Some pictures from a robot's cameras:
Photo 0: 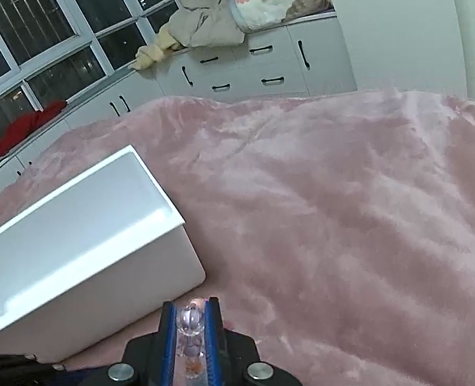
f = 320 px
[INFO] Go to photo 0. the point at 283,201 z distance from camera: 34.5 cm
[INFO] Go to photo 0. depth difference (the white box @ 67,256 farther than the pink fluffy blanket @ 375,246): 14.7 cm
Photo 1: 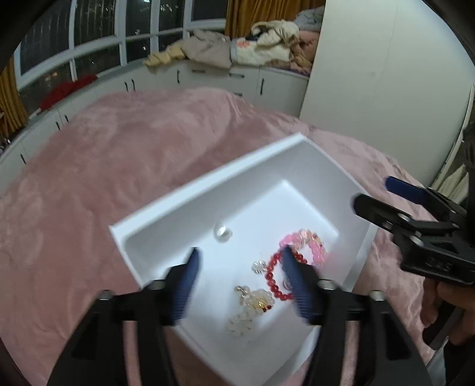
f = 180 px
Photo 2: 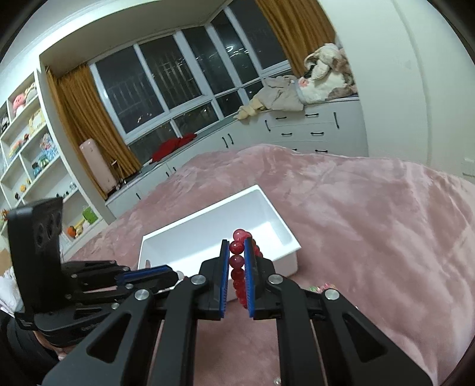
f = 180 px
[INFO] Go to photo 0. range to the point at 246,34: 145.3 cm
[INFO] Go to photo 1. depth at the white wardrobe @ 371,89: 65.7 cm
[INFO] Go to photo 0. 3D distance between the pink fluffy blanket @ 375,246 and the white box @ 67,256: 38.0 cm
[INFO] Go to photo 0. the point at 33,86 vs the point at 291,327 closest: the point at 291,327
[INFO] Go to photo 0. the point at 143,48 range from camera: 193.3 cm
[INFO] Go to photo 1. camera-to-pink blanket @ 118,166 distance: 25.8 cm
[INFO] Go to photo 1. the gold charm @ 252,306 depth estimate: 20.3 cm
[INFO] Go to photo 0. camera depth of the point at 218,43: 150.2 cm
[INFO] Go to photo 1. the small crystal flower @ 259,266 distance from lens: 23.6 cm
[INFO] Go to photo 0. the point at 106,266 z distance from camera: 23.4 cm
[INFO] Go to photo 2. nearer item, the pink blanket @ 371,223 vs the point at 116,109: the pink blanket @ 371,223
